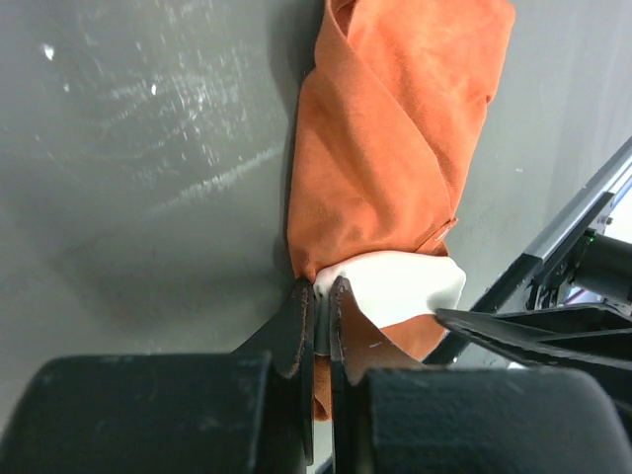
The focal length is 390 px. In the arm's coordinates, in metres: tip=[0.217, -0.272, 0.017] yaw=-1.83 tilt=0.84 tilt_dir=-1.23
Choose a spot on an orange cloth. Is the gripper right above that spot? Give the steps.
Orange cloth: at (373, 145)
Where the gripper would land: (309, 278)
Error right in the image ≈ 0.010 m
Error up in the image ≈ 0.054 m
Image right, in the arm's axes = (cos(yaw), sin(yaw)) = (cos(-1.83), sin(-1.83)) = (-0.256, -0.967)
Image up, in the arm's axes = (-sin(yaw), cos(yaw)) = (0.967, -0.256)
Move = error right * image right + error up * image up = 0.010 * (-0.256, -0.967) + 0.054 * (0.967, -0.256) = (0.050, -0.023) m
New position = tip + move = (0.217, -0.272) + (0.050, -0.023) = (0.267, -0.295) m
Distance to move = sqrt(0.050^2 + (-0.023)^2) = 0.055 m
Lined up (within 0.02 m)? 0.055 >= 0.02, so no
